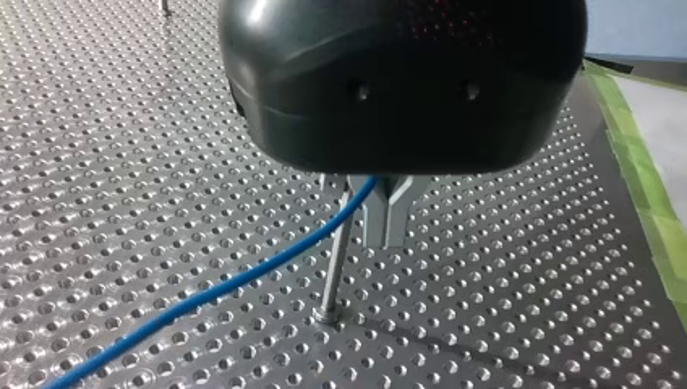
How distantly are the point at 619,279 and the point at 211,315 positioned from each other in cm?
30.6

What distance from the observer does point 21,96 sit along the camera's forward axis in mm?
441

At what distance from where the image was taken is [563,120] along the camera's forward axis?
57.4 cm

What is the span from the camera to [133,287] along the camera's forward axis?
30.8 centimetres

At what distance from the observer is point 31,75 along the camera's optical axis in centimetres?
47.1

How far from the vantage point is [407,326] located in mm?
318

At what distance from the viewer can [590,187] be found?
47.7cm

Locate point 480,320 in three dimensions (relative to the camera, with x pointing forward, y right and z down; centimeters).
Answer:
(33.5, 8.9, 7.5)

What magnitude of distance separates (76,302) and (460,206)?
0.293 meters

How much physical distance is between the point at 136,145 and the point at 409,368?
11.30 inches

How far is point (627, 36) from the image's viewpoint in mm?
750

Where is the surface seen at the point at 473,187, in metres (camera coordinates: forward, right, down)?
(0.446, 0.113, -0.020)

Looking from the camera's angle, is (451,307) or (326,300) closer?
(326,300)

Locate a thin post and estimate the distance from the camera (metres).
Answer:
[334, 271], 0.286 metres

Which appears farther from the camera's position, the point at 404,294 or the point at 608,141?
the point at 608,141

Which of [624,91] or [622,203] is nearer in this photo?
[622,203]

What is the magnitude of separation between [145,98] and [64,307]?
24.5 cm

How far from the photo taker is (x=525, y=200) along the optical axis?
17.42 inches
